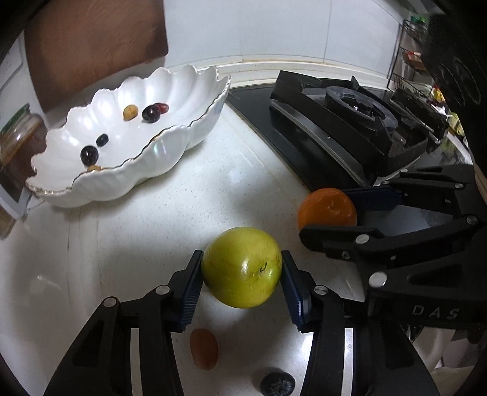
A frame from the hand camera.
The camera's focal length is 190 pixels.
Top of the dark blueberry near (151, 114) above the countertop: 3.1 cm
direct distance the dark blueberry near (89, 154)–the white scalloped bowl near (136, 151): 7.0 cm
